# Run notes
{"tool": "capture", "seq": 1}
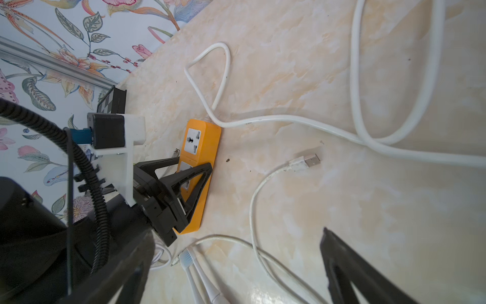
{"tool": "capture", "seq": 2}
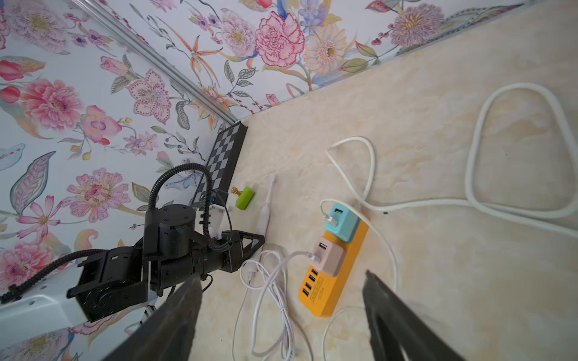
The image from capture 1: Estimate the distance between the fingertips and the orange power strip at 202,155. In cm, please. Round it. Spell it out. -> sixteen centimetres
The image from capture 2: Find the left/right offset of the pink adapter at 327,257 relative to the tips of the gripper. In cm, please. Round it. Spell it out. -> right by six centimetres
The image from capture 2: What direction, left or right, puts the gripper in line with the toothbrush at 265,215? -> left
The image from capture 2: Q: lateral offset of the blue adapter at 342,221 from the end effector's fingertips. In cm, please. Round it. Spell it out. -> right by eight centimetres
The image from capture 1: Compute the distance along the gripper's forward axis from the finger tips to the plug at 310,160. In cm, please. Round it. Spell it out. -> ten centimetres
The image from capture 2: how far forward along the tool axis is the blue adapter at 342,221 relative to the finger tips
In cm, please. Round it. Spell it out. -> seventeen centimetres
